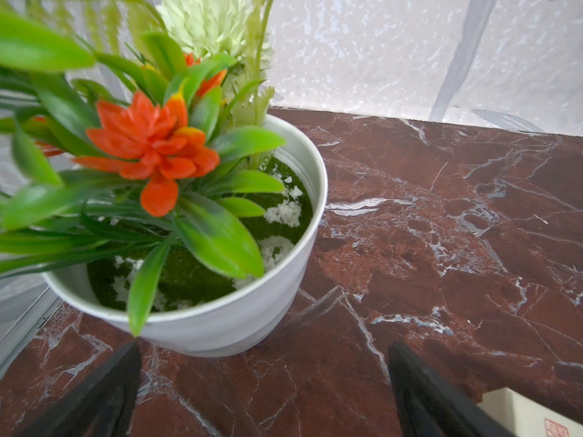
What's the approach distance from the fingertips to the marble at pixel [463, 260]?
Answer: The along-axis distance from the fingertips to the marble at pixel [463, 260] works out to 110 millimetres.
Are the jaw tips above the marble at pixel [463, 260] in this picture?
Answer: No.
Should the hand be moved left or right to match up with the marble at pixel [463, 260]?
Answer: To center on the marble at pixel [463, 260], the arm must translate right.
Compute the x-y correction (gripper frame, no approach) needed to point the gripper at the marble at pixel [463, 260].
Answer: The sideways and vertical offset from the gripper's axis to the marble at pixel [463, 260] is 170 millimetres to the right and 38 millimetres down.
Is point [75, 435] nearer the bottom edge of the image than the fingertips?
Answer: Yes.
